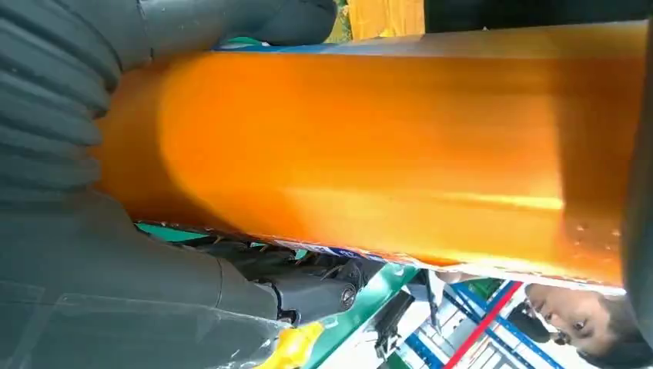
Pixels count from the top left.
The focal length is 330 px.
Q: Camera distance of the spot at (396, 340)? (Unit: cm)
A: 89.8
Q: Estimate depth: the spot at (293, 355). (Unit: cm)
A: 48.9
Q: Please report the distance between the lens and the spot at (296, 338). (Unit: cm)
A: 49.0
